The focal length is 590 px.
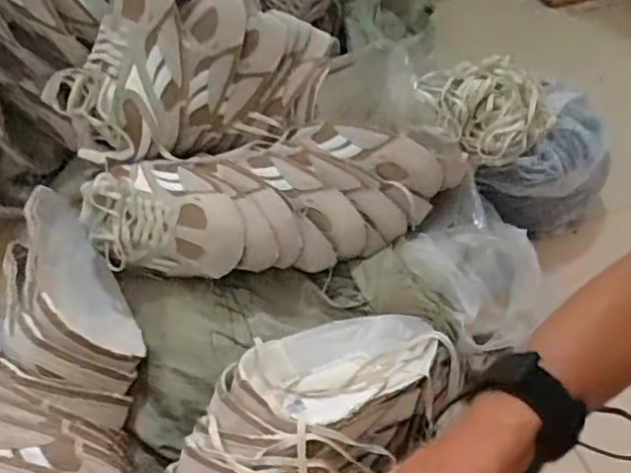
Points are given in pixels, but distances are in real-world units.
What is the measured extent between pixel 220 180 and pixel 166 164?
85 mm

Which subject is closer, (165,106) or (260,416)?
(260,416)

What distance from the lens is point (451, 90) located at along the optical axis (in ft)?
2.757

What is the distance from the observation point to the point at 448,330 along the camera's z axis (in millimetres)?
693

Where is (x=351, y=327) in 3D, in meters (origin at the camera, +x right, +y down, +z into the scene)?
(0.045, 0.112, 0.717)

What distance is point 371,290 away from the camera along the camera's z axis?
2.419 ft

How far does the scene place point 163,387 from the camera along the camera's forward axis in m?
0.715

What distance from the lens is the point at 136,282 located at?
2.637 ft

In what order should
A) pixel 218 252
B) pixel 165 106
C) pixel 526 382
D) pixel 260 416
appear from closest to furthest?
pixel 526 382 < pixel 260 416 < pixel 218 252 < pixel 165 106

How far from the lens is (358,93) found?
106.8 cm

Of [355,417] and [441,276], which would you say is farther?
[441,276]

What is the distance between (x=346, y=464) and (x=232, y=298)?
26.1 centimetres

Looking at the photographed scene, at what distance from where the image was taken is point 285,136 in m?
0.864

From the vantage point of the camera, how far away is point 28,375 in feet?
2.000

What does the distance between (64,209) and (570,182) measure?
67.4 cm

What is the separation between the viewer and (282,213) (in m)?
0.723

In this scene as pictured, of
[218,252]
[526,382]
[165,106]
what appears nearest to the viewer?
[526,382]

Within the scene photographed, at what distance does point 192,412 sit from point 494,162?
0.512 meters

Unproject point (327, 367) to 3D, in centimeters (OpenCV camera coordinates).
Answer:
(1.6, 15.8, 70.0)

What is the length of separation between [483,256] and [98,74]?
52.5cm

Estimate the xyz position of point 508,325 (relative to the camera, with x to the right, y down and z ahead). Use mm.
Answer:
(238, 109, 699)

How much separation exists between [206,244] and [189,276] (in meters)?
0.097

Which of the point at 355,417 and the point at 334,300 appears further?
the point at 334,300
